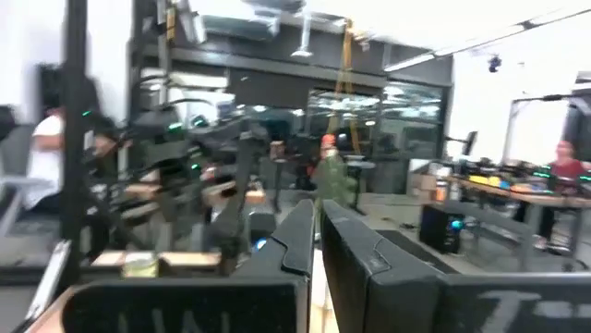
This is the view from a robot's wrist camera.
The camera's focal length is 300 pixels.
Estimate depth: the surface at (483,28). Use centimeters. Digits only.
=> 332.1
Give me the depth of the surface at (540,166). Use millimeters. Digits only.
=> 3059
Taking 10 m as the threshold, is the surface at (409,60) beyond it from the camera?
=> Nope
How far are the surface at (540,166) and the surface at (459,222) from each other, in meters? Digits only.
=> 0.983
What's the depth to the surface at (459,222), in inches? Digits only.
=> 136.3
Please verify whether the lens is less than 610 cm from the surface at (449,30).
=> Yep
